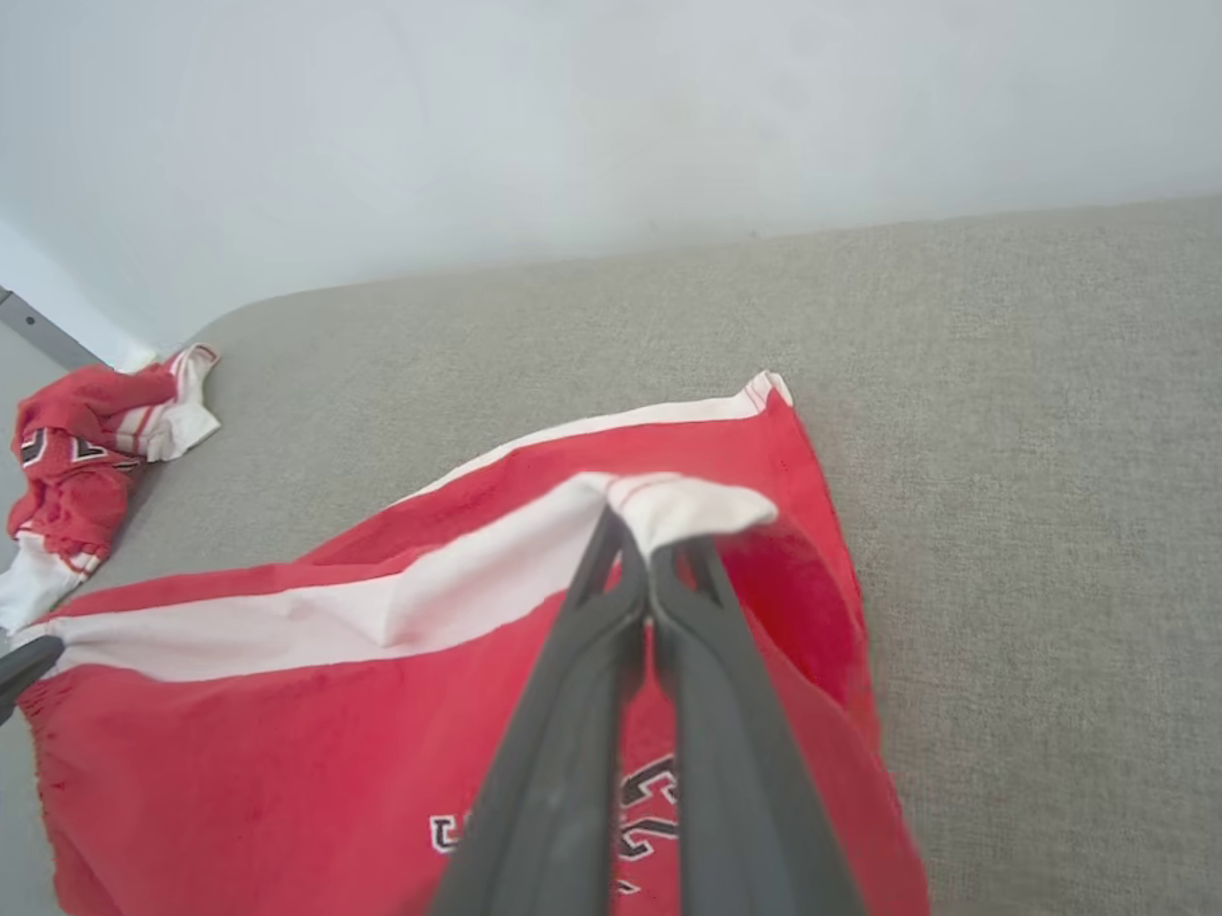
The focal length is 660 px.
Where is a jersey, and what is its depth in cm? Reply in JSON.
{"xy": [89, 473], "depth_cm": 42.6}
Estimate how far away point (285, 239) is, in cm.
76.9
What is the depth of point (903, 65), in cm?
43.5
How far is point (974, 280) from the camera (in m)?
0.328
